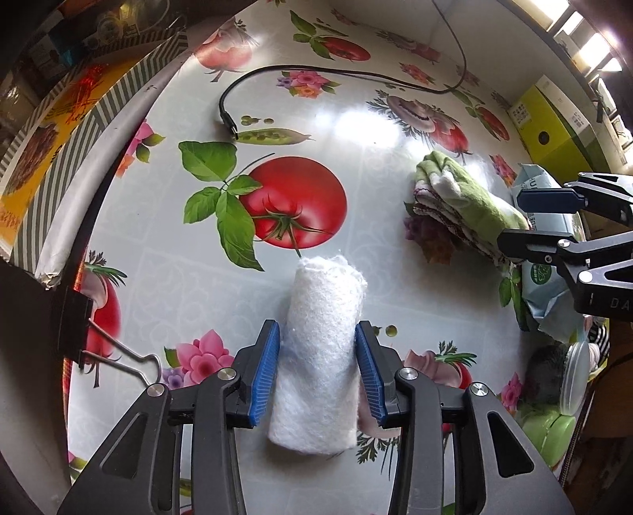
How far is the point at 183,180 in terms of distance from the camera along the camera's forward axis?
0.14m

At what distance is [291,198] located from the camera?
150mm

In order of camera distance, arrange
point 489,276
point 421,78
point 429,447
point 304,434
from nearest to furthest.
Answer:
point 429,447
point 304,434
point 489,276
point 421,78

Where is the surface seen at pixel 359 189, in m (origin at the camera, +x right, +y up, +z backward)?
(0.031, 0.052, -0.161)

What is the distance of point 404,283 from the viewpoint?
0.15 m

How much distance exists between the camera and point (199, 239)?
134 millimetres

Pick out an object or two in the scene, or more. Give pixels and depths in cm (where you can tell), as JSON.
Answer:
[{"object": "tomato-print tablecloth", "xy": [198, 297], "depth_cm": 12.6}, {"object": "binder clip", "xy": [119, 357], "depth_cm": 10.6}, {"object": "white rolled towel", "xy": [321, 357], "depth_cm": 10.3}, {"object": "striped box", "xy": [79, 119]}, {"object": "black cable", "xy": [316, 69]}]

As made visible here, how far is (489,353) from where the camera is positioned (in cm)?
14.9

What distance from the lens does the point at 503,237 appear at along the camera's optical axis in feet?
0.39

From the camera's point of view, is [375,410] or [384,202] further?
[384,202]

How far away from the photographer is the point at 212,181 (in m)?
0.14

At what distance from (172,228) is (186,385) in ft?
0.31

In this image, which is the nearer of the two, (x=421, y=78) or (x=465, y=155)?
(x=465, y=155)

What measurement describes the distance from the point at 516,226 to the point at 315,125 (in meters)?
0.18

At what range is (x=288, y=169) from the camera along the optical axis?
0.509 ft

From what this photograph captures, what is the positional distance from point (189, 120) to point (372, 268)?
7.00 inches

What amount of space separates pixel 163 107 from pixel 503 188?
33.9 cm

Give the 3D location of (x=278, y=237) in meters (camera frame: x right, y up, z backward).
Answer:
(-0.021, 0.017, -0.143)
